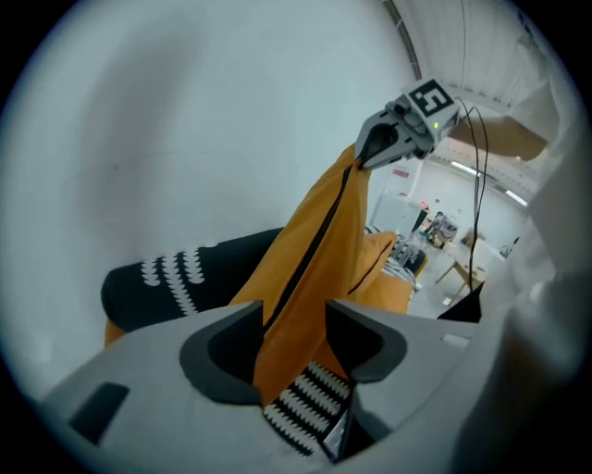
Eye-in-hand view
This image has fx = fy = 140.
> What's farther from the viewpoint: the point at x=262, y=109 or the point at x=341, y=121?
point at x=341, y=121
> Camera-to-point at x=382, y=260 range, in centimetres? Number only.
49.5
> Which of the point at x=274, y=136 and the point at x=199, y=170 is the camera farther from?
point at x=274, y=136
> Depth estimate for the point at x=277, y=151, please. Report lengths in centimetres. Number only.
45.4
